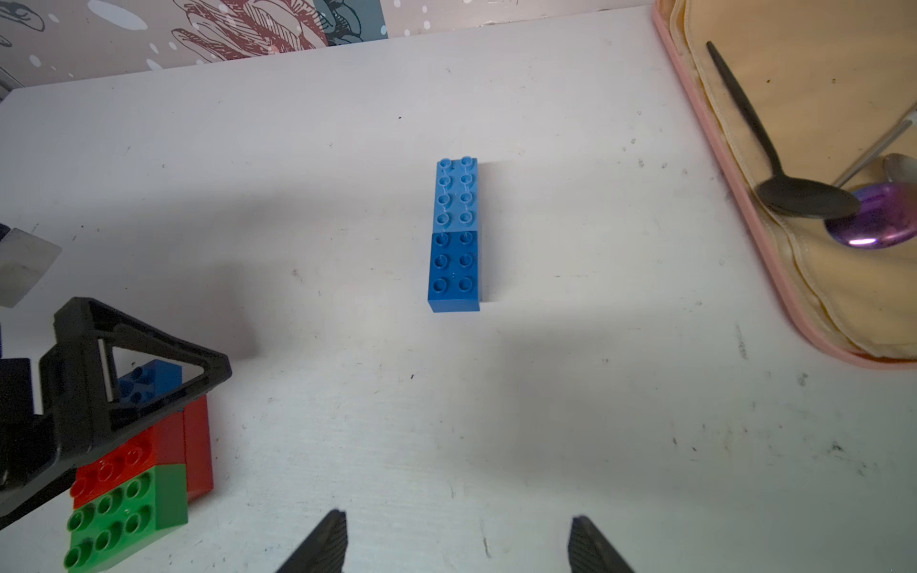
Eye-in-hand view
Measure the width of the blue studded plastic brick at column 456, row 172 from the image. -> 1.1in
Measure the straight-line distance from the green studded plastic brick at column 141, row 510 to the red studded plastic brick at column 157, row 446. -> 1.1in
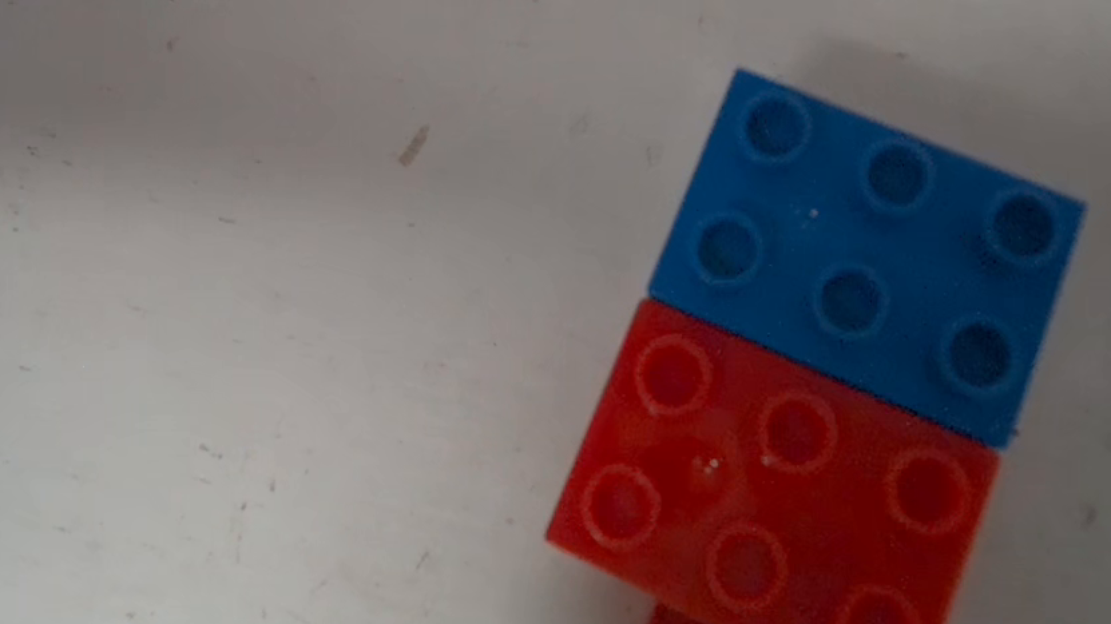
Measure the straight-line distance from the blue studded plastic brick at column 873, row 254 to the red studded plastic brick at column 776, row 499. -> 1.2in
